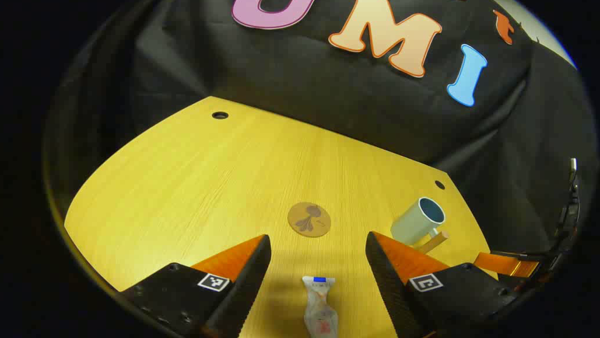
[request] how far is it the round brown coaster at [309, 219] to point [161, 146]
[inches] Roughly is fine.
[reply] The real-world distance between the round brown coaster at [309, 219] and point [161, 146] is approximately 15in.
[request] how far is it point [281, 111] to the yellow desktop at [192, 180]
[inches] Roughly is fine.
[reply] The real-world distance between point [281, 111] and the yellow desktop at [192, 180] is approximately 17in.
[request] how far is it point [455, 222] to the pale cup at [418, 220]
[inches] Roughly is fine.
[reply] The real-world distance between point [455, 222] and the pale cup at [418, 220] is approximately 13in.
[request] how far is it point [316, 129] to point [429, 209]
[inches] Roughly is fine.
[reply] The real-world distance between point [316, 129] and point [429, 209] is approximately 18in.
